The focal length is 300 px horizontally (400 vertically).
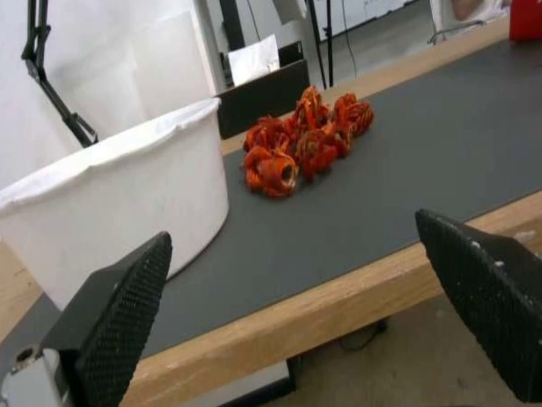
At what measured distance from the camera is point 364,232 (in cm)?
21.8

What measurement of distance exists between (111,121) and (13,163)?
224 mm

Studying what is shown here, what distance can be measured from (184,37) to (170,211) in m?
0.555

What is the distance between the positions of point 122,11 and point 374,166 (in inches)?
26.78

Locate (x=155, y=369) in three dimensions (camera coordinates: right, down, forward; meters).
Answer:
(-0.069, 0.074, 0.175)

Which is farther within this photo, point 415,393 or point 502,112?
point 415,393

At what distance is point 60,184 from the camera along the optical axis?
0.199 m

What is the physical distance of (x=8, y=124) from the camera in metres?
0.655

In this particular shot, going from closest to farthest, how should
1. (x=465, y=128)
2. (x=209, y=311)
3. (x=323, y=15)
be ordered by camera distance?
(x=209, y=311) < (x=465, y=128) < (x=323, y=15)

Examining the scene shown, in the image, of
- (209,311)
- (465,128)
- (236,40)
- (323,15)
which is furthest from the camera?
(323,15)

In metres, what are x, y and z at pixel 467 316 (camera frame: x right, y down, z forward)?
(0.063, 0.027, 0.094)

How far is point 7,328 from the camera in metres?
0.280

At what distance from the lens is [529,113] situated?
28.7 cm

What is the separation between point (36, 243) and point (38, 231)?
12 millimetres

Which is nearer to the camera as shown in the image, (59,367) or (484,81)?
(59,367)

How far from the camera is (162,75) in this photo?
28.07 inches

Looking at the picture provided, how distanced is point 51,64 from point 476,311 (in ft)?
2.969

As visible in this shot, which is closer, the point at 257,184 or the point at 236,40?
the point at 257,184

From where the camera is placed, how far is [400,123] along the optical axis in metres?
0.379

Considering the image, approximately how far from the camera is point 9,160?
67.4 centimetres

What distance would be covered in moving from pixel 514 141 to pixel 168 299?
0.305m

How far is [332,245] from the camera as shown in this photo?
0.216 meters

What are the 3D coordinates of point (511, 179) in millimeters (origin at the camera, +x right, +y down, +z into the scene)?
(171, -13, 210)
